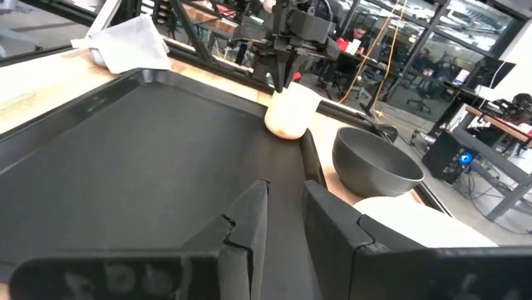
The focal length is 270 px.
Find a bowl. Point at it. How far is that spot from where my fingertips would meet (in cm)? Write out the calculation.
Where the fingertips would meet: pixel (288, 195), depth ≈ 10.9 cm
Bowl: pixel (379, 172), depth ≈ 38.5 cm
Forward = object depth - fingertip depth = 38.5 - 10.9 = 27.6 cm
Right of the fingertips ≈ 15.6 cm
Down from the fingertips ≈ 1.4 cm
Straight-line distance = √(forward² + right² + down²) = √(27.6² + 15.6² + 1.4²) = 31.7 cm
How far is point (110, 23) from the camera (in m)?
0.655
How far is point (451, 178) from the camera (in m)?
3.381
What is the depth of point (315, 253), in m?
0.089
